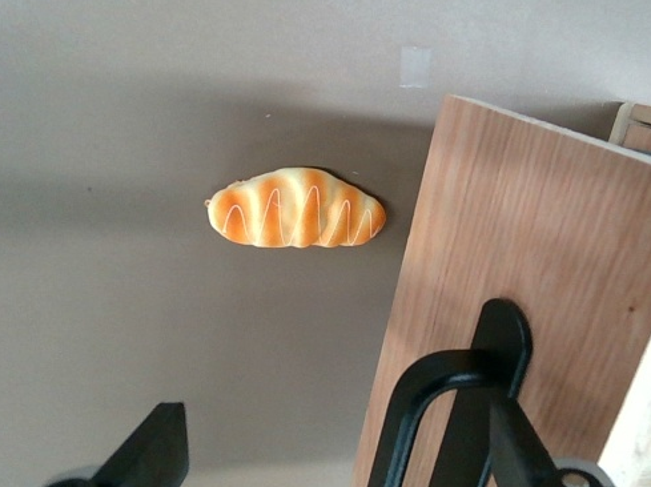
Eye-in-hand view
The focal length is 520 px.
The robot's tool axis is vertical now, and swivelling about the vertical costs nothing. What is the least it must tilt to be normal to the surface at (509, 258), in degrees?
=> 87 degrees
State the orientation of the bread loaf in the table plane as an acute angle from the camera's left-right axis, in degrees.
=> 6 degrees
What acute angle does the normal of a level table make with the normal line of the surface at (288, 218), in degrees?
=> 3 degrees
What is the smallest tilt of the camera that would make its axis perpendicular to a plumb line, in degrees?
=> 65 degrees
